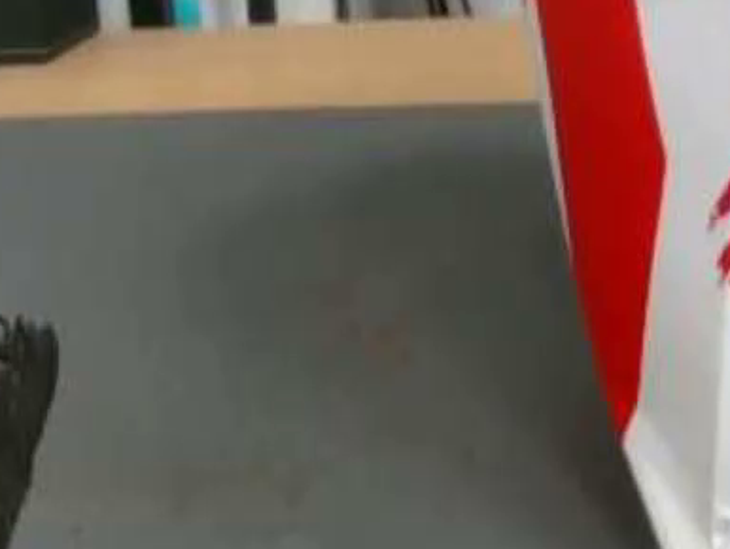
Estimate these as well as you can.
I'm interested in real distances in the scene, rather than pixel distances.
Euclidean distance pixel <233, 93> to pixel <48, 158> - 15.4 centimetres
pixel <233, 93> depth - 68.5 centimetres
estimated depth of pixel <320, 468> - 30.7 centimetres
